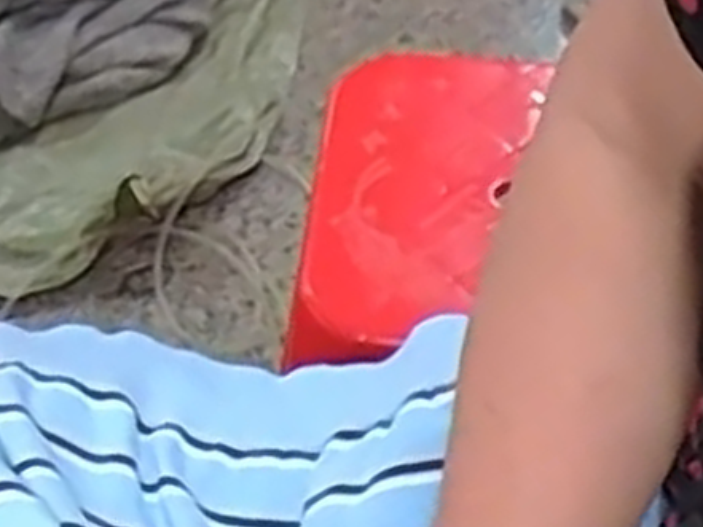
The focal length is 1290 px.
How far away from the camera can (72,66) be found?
1737mm

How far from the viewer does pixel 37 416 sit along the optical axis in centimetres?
56.8

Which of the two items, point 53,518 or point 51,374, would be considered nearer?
point 53,518

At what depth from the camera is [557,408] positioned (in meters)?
0.33

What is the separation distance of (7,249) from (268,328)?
34.9 centimetres

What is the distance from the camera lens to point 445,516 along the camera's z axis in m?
0.34

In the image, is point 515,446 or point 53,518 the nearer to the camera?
point 515,446

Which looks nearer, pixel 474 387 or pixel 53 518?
pixel 474 387

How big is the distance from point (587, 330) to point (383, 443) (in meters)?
0.22

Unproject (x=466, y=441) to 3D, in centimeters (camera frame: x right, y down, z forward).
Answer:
(3.1, 4.8, 34.5)

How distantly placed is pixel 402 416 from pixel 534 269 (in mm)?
208

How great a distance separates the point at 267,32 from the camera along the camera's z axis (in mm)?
1876

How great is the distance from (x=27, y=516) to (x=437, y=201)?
56.1 centimetres

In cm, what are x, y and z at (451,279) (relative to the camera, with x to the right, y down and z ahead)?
(7.4, 1.2, 95.4)

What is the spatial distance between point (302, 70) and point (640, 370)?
1499 mm

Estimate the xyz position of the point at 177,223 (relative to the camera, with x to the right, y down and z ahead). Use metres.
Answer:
(-0.220, -0.050, 1.629)

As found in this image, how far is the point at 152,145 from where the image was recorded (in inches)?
67.90

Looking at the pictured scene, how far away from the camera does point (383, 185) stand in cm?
101.1

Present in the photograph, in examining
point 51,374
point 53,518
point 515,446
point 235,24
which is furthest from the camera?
point 235,24

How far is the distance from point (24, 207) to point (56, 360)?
3.471 ft

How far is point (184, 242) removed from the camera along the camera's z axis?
1623 mm

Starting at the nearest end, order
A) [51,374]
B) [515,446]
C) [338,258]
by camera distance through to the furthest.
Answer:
[515,446] < [51,374] < [338,258]

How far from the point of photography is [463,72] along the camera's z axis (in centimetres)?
110.2
